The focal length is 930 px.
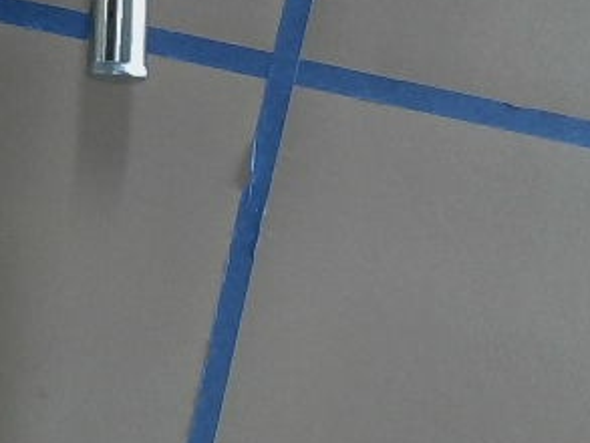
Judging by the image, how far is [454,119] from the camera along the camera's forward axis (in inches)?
14.09

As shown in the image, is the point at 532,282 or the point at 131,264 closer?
the point at 131,264

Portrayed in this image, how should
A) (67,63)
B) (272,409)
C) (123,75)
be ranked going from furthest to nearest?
(272,409), (67,63), (123,75)

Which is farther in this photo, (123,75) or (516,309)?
(516,309)

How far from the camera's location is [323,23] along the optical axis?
0.35 m

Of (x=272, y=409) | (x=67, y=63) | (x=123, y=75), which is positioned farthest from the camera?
(x=272, y=409)

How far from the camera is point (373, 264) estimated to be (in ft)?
1.18

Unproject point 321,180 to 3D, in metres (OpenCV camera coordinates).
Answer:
(0.009, -0.016, 0.352)

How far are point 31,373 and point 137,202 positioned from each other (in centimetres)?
7.6

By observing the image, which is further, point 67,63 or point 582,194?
point 582,194

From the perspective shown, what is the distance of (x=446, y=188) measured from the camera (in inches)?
14.18

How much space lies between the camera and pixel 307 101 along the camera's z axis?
348 millimetres

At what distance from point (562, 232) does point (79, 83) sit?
191mm

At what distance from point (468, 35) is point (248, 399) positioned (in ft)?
0.52

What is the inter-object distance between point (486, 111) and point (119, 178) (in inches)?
5.49

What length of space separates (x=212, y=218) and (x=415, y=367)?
9.7 cm

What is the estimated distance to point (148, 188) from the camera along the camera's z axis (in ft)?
1.12

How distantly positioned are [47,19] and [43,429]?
153 mm

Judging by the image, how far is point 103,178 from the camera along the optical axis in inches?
13.32

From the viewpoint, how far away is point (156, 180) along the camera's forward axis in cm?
34.2

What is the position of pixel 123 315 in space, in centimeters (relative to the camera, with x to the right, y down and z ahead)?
(-6.4, 3.5, 34.5)

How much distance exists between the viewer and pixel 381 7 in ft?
1.14

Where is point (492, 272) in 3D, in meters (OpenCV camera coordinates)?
(0.074, 0.019, 0.367)
